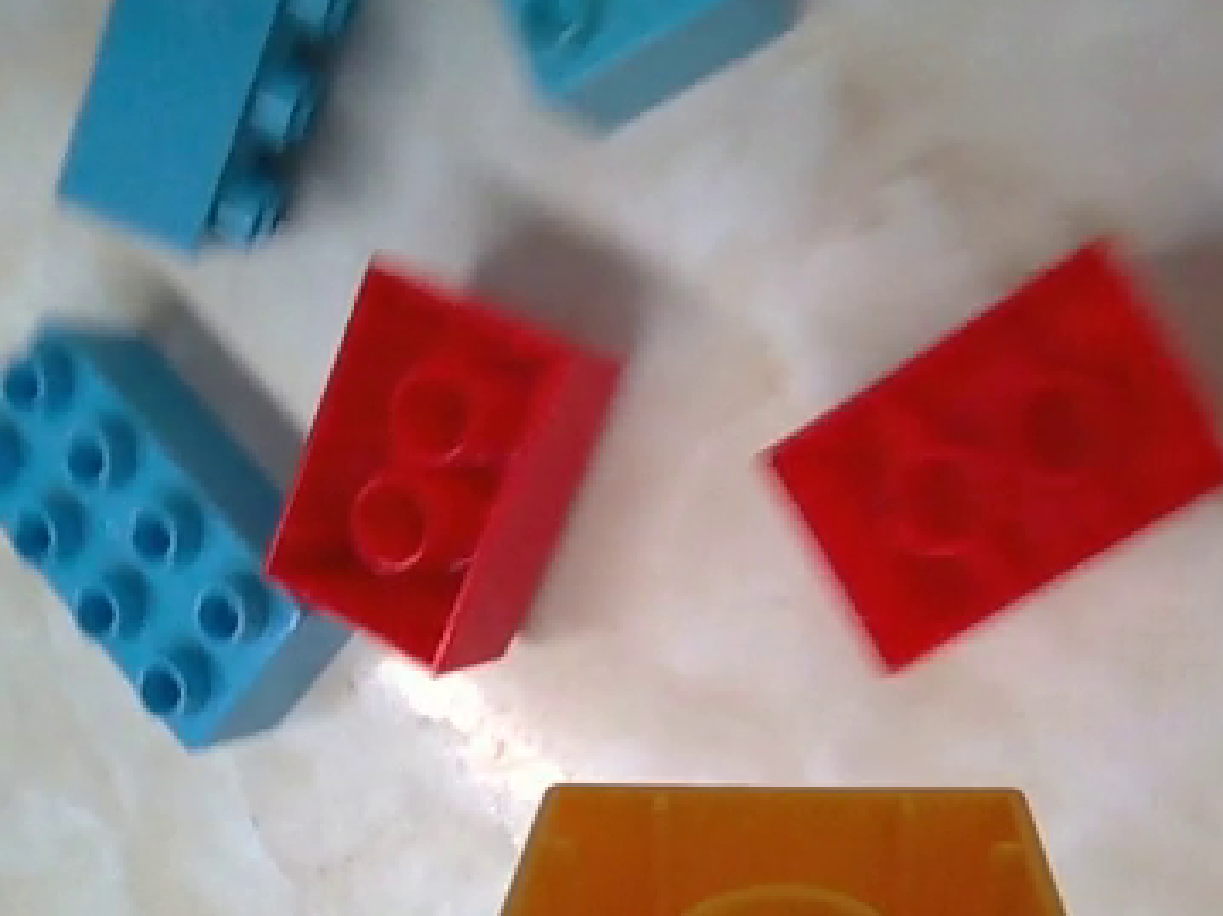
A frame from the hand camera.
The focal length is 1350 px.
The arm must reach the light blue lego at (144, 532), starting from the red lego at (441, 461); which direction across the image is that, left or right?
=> Left.
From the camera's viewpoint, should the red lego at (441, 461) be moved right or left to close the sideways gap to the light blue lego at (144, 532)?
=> Left.
